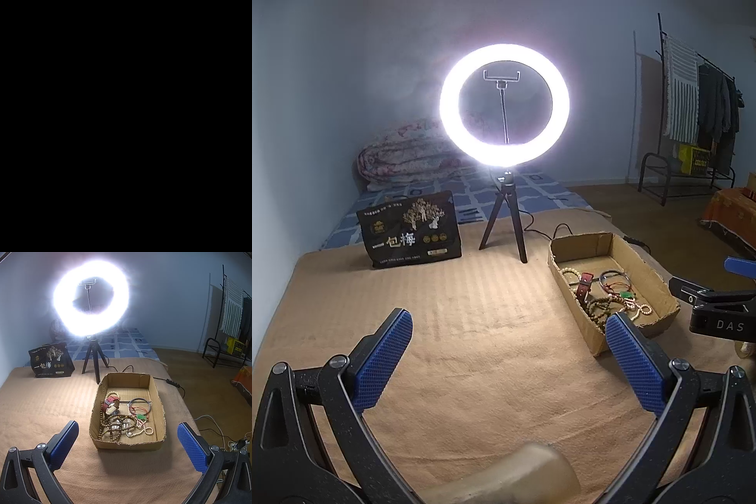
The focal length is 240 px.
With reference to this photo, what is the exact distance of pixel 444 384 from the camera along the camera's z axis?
30.5cm

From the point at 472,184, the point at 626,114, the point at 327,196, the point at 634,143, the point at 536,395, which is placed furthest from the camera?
the point at 634,143

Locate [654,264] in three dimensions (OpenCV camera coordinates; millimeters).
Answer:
(386, 33, 525)

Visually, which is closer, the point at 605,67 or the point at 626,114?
the point at 605,67

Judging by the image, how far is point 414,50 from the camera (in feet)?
3.534

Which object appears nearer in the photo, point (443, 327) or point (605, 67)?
point (443, 327)

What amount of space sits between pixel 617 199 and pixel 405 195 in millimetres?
1573

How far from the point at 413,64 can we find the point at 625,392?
1867mm

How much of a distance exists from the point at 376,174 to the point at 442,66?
2.899ft

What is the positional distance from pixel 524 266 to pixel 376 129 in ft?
4.902

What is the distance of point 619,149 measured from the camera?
188.7cm

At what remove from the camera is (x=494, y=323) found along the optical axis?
0.405 metres

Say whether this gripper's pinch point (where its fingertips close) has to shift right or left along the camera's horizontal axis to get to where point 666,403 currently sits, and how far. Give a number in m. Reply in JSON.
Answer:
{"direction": "right", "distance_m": 0.053}

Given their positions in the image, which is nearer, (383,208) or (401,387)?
(401,387)

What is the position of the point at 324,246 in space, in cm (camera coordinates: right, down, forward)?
(-64.3, -1.4, 68.2)

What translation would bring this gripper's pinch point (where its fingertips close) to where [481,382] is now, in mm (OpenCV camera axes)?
(-35, 159, 178)

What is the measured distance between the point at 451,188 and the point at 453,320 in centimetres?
79.2

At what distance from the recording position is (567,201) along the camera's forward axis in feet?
2.869

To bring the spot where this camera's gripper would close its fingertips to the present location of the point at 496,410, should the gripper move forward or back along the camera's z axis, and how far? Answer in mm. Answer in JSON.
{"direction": "forward", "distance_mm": 139}

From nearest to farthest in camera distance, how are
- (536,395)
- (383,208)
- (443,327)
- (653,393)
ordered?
(653,393)
(536,395)
(443,327)
(383,208)

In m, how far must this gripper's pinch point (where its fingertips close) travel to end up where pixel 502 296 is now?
0.334

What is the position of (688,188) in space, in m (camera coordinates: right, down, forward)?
(1.998, -0.667, 1.964)

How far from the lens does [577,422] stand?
0.807 feet

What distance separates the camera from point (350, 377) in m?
0.063

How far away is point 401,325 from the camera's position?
103mm

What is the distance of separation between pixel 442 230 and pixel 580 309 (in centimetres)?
35.8

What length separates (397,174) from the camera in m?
1.109
